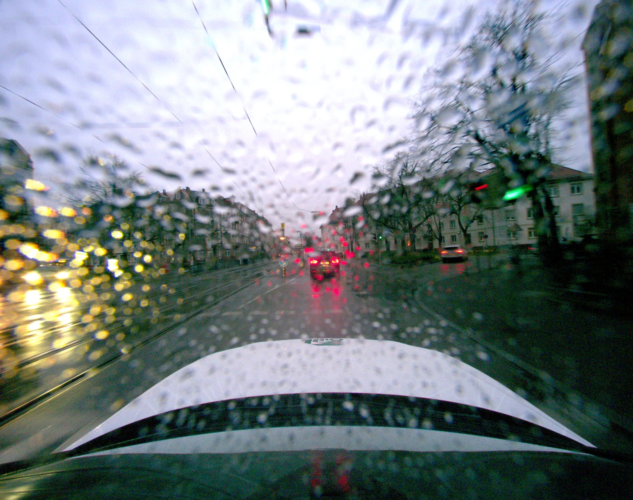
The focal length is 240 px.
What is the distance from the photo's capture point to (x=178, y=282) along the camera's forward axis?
52.4ft

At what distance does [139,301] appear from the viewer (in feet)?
48.6

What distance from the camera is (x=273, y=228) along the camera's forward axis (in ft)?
55.7

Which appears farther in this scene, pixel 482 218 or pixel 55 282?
pixel 482 218

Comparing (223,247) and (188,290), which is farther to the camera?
(223,247)

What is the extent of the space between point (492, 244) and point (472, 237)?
457cm

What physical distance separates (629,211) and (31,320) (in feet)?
58.2

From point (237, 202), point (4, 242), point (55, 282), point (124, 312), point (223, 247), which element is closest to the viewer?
point (124, 312)

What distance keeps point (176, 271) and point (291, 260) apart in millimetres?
7839

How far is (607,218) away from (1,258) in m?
56.7

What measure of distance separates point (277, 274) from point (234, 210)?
194 feet

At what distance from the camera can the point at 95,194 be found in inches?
928

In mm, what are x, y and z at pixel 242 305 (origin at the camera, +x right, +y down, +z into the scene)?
(-2296, 1657, 6974)

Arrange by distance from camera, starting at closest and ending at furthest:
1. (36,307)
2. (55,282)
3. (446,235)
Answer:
1. (36,307)
2. (55,282)
3. (446,235)

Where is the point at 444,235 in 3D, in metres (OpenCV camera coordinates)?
(26.25, -2.76, 50.38)

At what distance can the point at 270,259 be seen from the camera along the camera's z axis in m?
16.0

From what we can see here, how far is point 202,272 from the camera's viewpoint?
660 inches

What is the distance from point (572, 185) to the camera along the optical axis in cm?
3487

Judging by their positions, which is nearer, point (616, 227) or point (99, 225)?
point (616, 227)

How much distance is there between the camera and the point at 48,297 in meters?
18.6

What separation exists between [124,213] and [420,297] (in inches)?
1421

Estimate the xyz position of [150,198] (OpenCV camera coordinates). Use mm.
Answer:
(-22705, -6648, 31526)

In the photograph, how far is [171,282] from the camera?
15.8 metres
